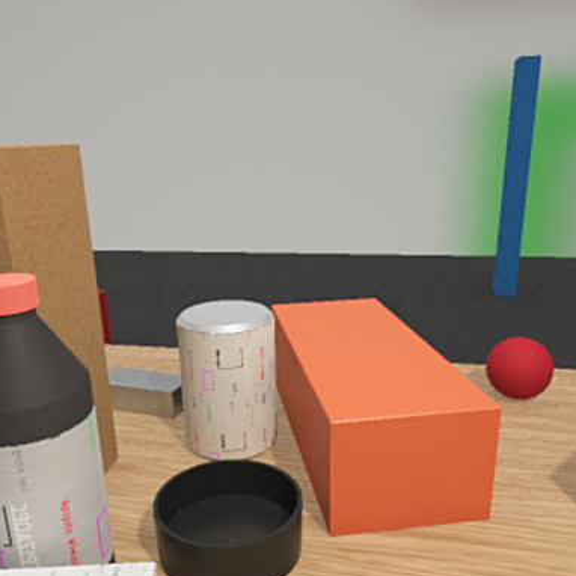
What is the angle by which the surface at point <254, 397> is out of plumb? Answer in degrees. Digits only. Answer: 0
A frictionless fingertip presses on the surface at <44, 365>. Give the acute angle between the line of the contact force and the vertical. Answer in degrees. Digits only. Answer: 59
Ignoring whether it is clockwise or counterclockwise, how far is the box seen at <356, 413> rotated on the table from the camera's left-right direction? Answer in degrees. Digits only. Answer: 81
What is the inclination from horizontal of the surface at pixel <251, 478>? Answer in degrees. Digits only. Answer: 89
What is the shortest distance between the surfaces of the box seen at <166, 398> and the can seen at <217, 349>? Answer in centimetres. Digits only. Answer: 3.0
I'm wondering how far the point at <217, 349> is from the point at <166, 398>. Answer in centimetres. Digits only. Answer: 12.2
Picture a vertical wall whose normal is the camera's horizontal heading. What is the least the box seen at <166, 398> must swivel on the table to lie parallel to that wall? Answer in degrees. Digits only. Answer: 19
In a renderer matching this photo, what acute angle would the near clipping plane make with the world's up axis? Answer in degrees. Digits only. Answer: 14
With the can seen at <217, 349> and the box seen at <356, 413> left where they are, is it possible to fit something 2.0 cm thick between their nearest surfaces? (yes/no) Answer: no
